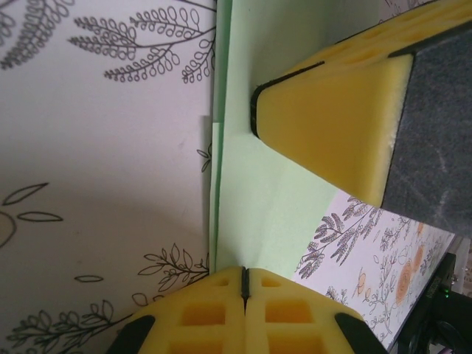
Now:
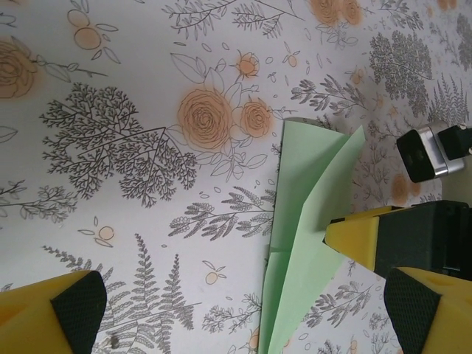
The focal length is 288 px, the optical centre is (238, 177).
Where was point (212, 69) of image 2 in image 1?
out of view
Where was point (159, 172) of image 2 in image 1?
out of view
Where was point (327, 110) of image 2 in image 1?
out of view
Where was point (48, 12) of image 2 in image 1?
out of view
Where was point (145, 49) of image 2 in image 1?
out of view
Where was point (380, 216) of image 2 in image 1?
moved
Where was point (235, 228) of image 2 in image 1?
[67, 40]
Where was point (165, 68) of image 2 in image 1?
out of view
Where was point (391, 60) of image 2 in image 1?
out of view
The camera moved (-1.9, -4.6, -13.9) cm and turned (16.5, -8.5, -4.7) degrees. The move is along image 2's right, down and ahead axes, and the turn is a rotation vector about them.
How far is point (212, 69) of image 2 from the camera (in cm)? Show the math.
In image 1: out of view, so can't triangulate
Depth by eye ~ 19.1 cm
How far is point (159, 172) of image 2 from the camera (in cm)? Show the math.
In image 1: out of view, so can't triangulate
Depth by eye ~ 17.0 cm
